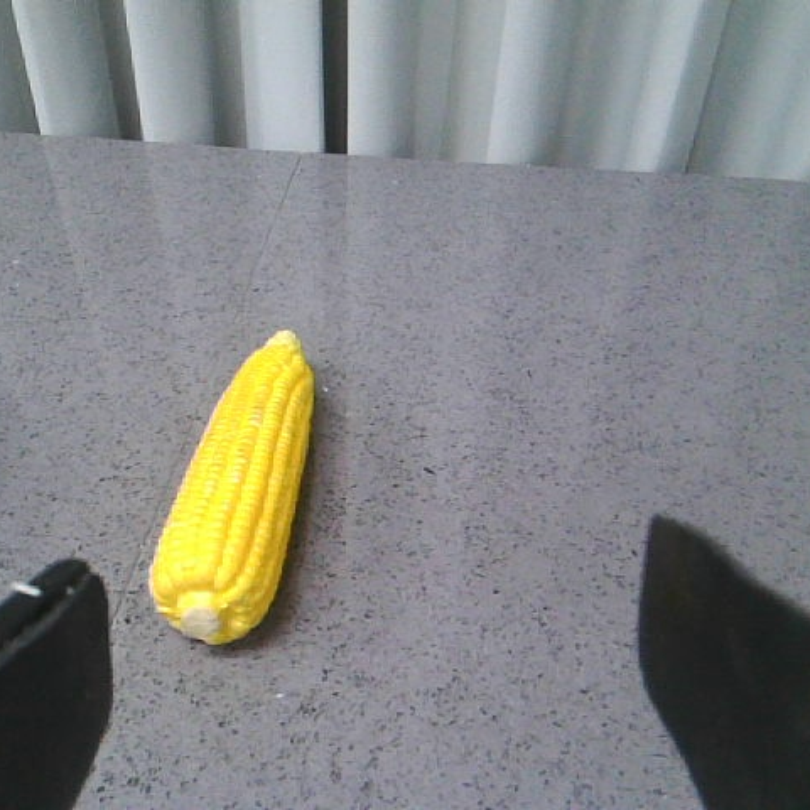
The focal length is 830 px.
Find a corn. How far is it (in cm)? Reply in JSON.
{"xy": [242, 491], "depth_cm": 32.7}
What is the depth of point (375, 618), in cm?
34.0
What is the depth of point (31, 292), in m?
0.521
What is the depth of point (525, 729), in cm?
30.4
